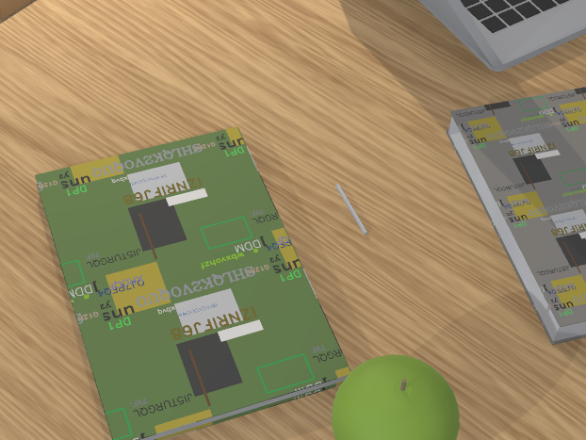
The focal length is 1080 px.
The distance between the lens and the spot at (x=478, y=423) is 70.8 cm.
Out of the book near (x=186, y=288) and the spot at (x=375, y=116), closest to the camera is the book near (x=186, y=288).
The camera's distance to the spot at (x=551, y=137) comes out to 83.8 cm.
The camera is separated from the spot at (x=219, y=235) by 77.9 cm.
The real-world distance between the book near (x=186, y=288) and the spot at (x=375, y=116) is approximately 23.1 cm.
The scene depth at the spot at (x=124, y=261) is 76.1 cm.
